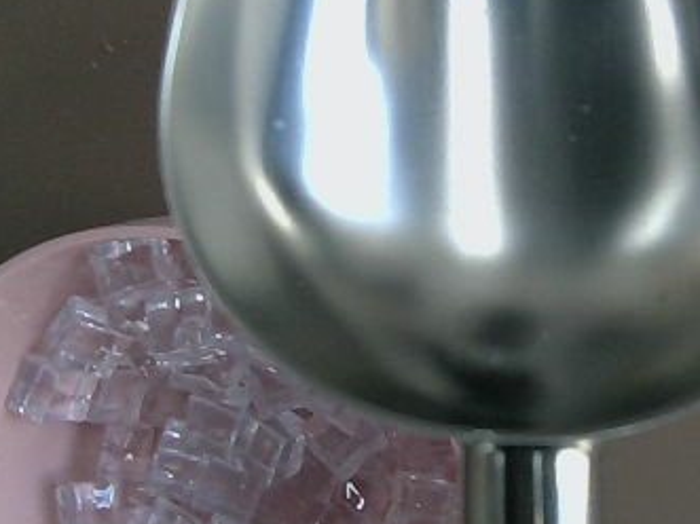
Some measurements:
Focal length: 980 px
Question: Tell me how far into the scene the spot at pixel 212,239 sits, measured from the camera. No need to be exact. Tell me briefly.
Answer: 13 cm or so.

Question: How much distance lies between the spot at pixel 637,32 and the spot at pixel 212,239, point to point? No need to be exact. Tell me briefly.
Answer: I get 7 cm.

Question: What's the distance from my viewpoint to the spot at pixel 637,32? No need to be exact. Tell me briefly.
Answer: The spot at pixel 637,32 sits about 14 cm away.

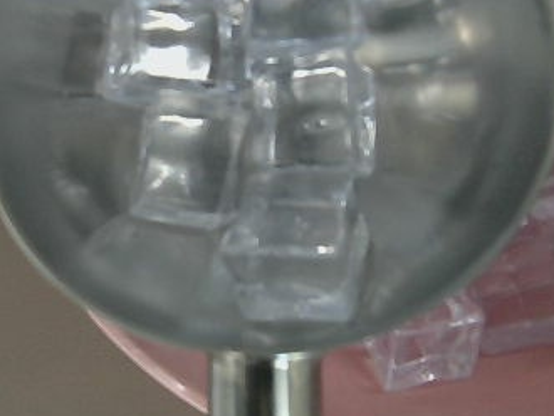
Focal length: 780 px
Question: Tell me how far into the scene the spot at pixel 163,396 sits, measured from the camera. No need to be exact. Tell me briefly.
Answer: 26 cm or so.

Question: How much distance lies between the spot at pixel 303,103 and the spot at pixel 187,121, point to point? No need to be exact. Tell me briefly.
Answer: I get 2 cm.

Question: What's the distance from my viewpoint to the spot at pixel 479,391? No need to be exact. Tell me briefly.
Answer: The spot at pixel 479,391 sits about 19 cm away.

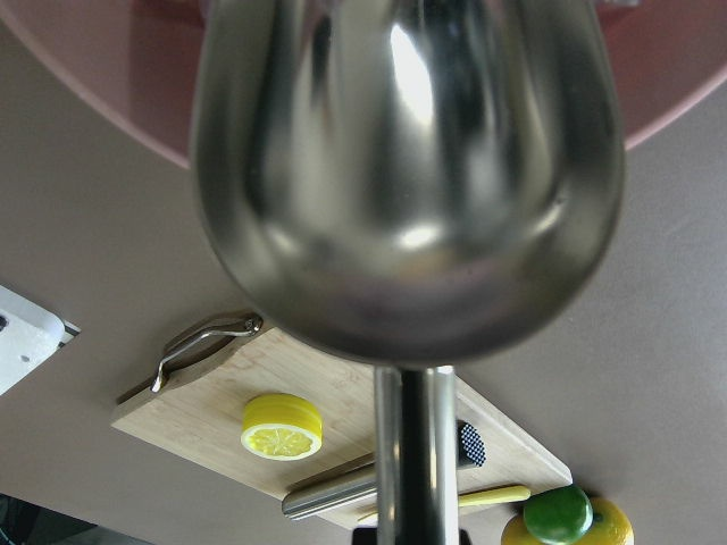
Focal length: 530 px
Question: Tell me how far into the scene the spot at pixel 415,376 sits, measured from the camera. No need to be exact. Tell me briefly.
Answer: 11 cm or so.

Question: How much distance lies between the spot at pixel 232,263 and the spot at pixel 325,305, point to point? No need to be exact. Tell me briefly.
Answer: I get 2 cm.

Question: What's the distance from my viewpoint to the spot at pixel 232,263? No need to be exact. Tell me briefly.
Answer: The spot at pixel 232,263 sits about 11 cm away.

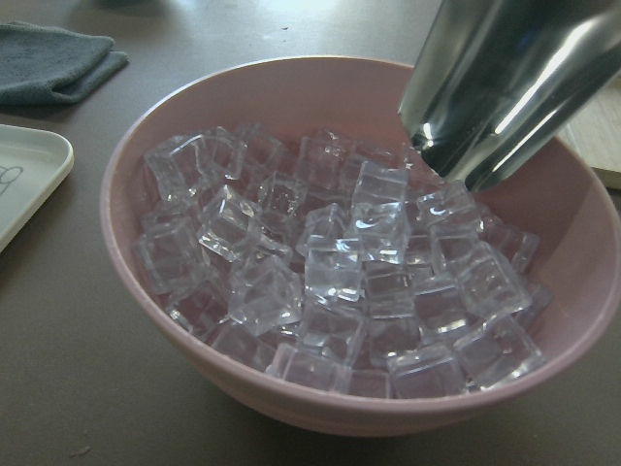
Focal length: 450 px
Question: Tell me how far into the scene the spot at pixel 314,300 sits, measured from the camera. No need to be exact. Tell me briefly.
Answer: 19 cm or so.

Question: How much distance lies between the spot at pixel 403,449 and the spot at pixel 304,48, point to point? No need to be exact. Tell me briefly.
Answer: I get 40 cm.

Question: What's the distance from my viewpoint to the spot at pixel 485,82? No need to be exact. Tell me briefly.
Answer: The spot at pixel 485,82 sits about 18 cm away.

